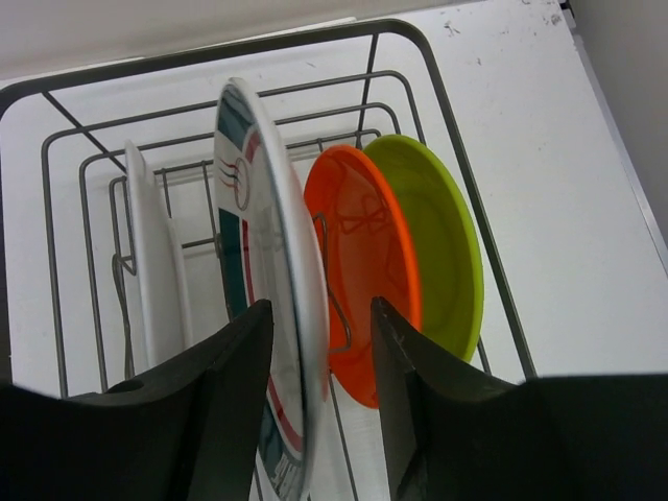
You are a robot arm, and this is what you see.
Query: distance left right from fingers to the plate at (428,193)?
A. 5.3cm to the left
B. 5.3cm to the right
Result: B. 5.3cm to the right
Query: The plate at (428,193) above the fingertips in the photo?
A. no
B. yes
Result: B. yes
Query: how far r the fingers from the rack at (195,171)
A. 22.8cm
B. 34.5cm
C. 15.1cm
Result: A. 22.8cm
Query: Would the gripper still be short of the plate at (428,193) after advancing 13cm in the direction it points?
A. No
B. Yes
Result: A. No
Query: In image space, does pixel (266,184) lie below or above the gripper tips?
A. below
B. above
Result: B. above
